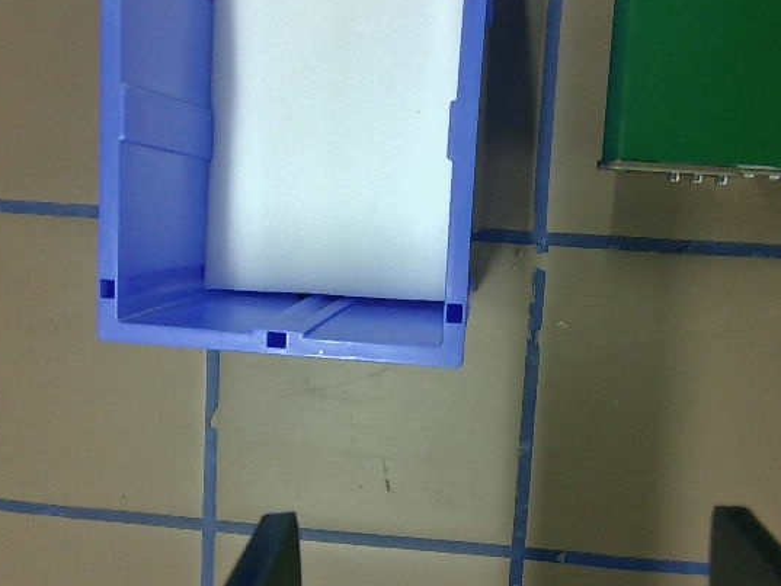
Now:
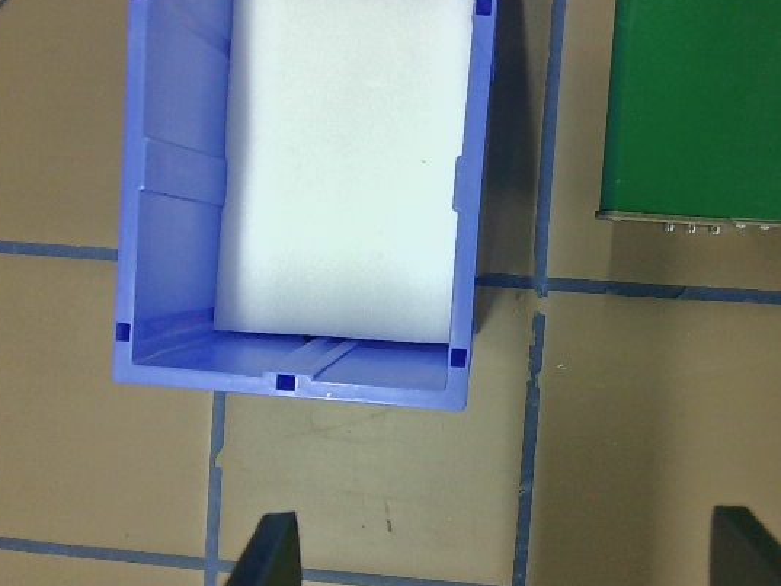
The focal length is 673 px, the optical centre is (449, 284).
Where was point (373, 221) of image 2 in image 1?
[366, 174]
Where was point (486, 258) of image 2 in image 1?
[484, 212]
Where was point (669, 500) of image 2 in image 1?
[671, 459]
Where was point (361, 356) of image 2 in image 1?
[355, 314]
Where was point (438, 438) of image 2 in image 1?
[436, 397]
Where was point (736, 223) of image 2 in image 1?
[744, 172]
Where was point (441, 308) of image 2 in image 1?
[437, 264]
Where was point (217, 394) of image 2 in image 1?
[210, 353]
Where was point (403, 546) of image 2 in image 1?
[402, 505]
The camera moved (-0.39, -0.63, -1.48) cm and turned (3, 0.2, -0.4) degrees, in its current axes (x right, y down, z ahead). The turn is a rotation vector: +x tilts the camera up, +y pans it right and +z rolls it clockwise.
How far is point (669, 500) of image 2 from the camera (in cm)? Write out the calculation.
Same point in image 1: (671, 459)
Lens distortion: small
Without the rotation = (671, 459) rotated by (-3, -0.2, 0.4) degrees = (670, 499)
Disparity in x = 670 - 669 = 1 px, too small to triangulate
Depth by eye ≈ 49.9 cm
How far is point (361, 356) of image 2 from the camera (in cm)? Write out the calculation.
Same point in image 1: (355, 314)
Lens distortion: small
Without the rotation = (355, 314) rotated by (-3, -0.2, 0.4) degrees = (352, 349)
Disparity in x = 352 - 361 = -9 px, too small to triangulate
Depth by eye ≈ 43.9 cm
